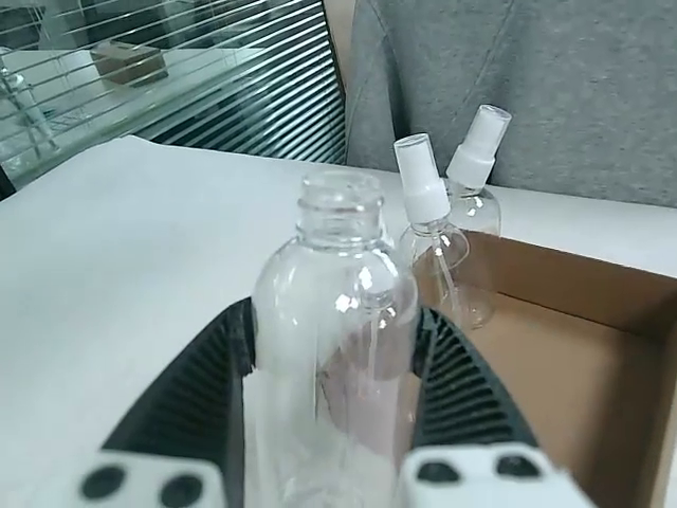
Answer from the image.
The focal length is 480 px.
the point at 445,489 camera range ... 72 mm
the point at 139,305 depth estimate ... 413 mm
range to the point at 215,228 ... 504 mm
distance from camera to the point at 127,458 ... 74 mm
